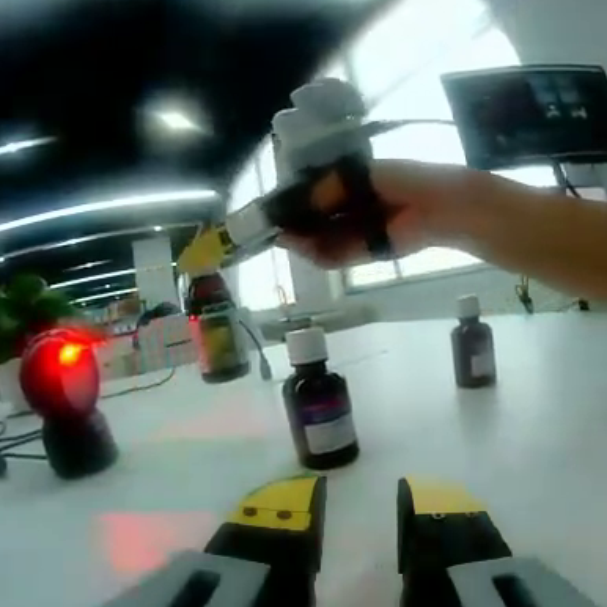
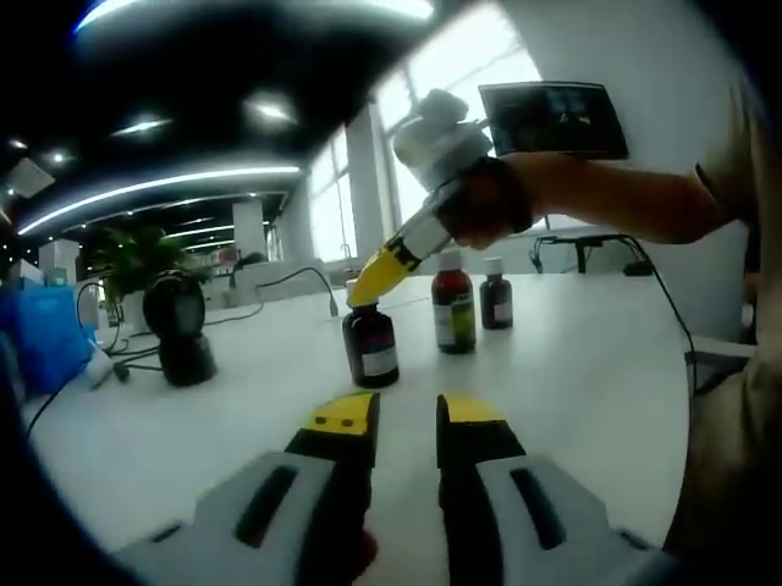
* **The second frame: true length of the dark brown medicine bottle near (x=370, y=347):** 7.3 cm
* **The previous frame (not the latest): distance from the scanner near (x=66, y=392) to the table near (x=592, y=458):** 41.5 cm
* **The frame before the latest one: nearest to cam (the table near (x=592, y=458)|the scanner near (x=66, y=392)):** the table
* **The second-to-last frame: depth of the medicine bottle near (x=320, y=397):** 22.1 cm
